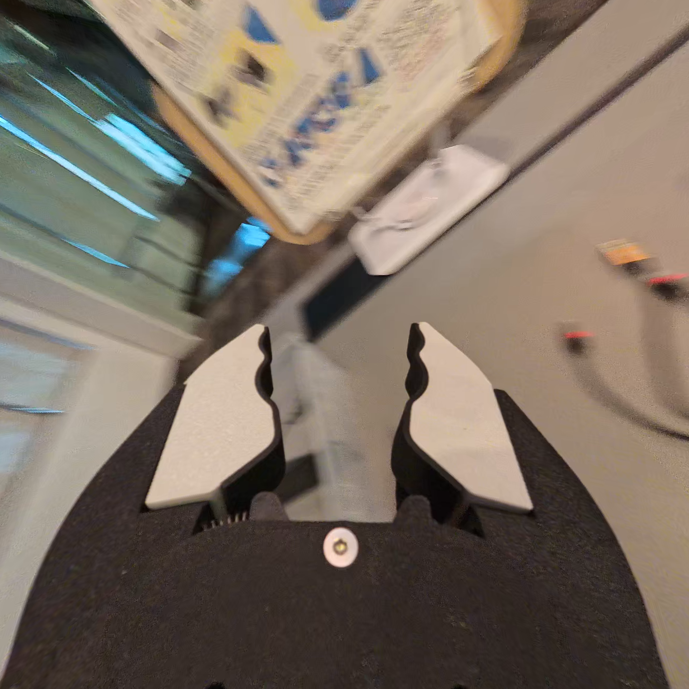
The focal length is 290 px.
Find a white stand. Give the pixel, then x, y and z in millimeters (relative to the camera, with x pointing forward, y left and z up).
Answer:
[421, 212], at (453, -121, 207)

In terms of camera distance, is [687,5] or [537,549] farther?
[687,5]

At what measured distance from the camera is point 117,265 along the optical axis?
3550 mm

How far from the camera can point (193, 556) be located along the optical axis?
0.048 metres

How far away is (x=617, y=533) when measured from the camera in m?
0.196

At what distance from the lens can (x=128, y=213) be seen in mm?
4348

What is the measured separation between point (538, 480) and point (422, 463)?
0.082 feet

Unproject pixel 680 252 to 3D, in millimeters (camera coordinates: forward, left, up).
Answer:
(239, -278, 76)

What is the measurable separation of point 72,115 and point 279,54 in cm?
683.9

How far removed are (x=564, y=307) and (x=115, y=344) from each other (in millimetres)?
3626

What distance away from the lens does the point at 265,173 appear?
347 millimetres

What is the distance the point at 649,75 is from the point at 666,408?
382 millimetres

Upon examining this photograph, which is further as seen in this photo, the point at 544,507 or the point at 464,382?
the point at 464,382

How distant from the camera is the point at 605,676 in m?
0.038

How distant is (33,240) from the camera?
2.485m

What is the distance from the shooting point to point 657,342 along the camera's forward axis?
224 millimetres

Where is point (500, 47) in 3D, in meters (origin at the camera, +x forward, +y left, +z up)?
(0.291, -0.157, 0.300)

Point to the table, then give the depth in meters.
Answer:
(484, 305), 0.330 meters

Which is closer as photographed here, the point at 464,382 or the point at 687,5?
the point at 464,382
